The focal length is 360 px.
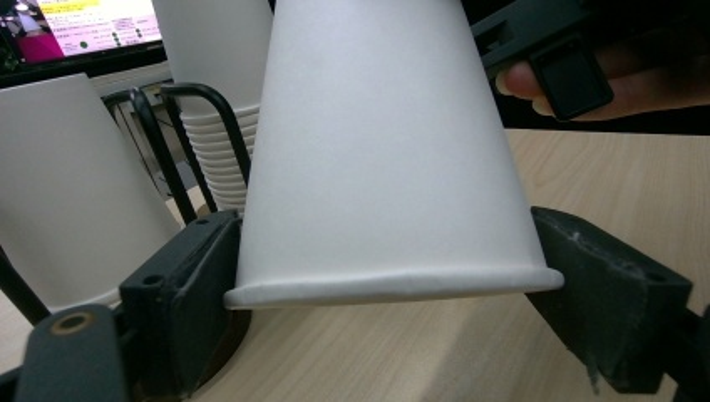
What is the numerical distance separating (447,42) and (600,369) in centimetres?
7.5

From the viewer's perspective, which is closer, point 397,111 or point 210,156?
point 397,111

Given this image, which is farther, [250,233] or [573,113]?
[573,113]

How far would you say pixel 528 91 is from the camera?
0.144m

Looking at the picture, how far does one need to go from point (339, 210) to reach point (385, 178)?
0.011m

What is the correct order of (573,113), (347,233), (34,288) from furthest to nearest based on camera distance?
1. (34,288)
2. (573,113)
3. (347,233)

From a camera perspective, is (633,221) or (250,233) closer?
(250,233)

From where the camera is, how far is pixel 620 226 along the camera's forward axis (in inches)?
8.86

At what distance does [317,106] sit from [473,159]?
3.4 centimetres

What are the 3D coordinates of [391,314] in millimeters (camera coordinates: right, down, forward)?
(19, 61, 196)

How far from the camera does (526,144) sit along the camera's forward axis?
0.354 meters

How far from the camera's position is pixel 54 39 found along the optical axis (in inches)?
61.23

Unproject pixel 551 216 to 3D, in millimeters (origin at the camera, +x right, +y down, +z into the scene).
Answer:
(48, 4, 88)

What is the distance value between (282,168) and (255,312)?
6.39 inches

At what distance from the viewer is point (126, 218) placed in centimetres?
16.1

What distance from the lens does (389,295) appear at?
0.061m

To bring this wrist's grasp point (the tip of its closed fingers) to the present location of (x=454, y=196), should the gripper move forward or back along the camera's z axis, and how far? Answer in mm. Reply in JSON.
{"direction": "back", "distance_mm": 44}

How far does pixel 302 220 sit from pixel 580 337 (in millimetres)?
63

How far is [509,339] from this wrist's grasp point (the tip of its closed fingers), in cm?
10.2

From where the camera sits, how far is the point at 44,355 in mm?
54

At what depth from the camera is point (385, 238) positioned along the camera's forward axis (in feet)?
0.213

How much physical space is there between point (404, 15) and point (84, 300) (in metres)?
0.172

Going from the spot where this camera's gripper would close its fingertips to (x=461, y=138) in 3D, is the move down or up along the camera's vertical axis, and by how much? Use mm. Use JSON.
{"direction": "up", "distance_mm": 20}

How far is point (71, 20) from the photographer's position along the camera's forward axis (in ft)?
5.113

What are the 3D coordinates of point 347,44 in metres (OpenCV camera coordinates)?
(-0.002, -0.034, 0.078)

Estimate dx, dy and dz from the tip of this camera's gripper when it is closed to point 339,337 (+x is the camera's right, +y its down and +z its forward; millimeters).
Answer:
(-18, 63, 75)

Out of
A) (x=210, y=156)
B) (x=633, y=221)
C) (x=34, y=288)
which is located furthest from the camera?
(x=633, y=221)
